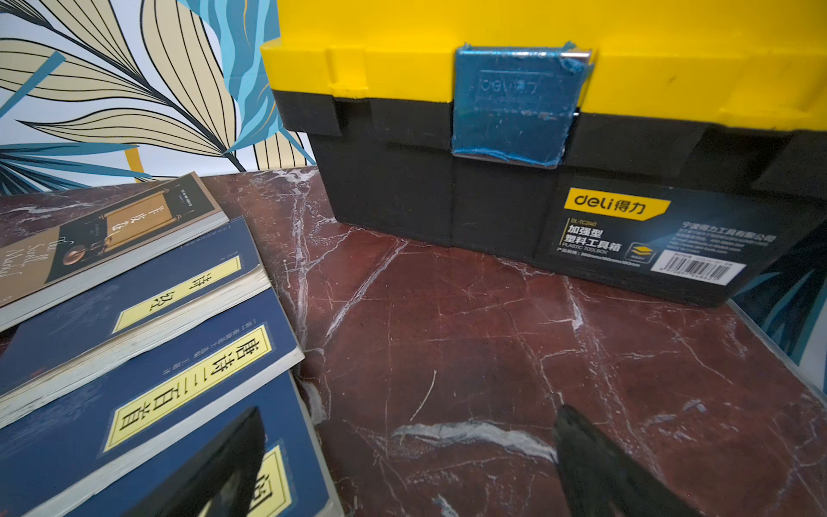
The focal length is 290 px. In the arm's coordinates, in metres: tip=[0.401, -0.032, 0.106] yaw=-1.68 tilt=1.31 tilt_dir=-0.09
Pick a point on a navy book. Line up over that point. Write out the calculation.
Navy book: at (79, 442)
Spot straight below the gripper: (418, 492)
Error right in the picture ≈ -0.192 m
Error up in the picture ≈ 0.017 m
Picture right, in the arm's axes = (cos(yaw), sin(yaw)) = (cos(-1.68), sin(-1.68)) = (-0.109, -0.994)
Picture up, in the arm's axes = (-sin(yaw), cos(yaw)) = (0.994, -0.109)
Move = error right · picture right + error up · picture up = -0.192 · (-0.109, -0.994) + 0.017 · (0.994, -0.109) = (0.038, 0.189) m
Goal = tip + move = (0.401, -0.032) + (0.038, 0.189) = (0.439, 0.157) m
Length of the move = √(0.038² + 0.189²) = 0.193 m
Lined up before moving (within 0.02 m)? 0.193 ≥ 0.02, so no
